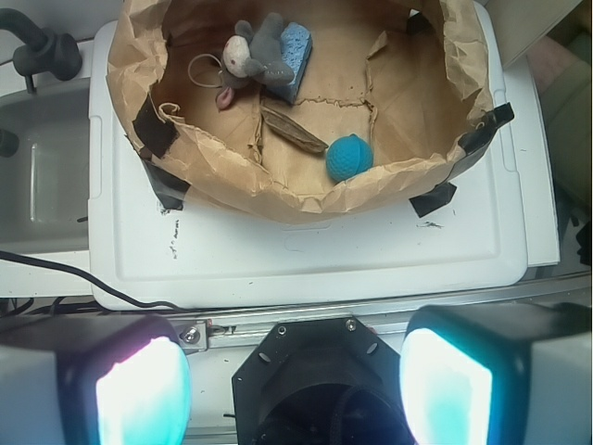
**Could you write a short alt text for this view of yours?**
A robot gripper faces a taped paper bag with small objects inside, set next to a sink.

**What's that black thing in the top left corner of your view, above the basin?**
A black faucet

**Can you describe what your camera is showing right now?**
I'm looking down at an open brown paper bag holding a few small items, including a grey plush toy and a blue ball, on a white plastic lid beside a grey sink, with my gripper at the bottom of the view.

**Which is nearer to us in this shot, the mouse located at (x=252, y=51) or the basin located at (x=42, y=176)?**
the mouse

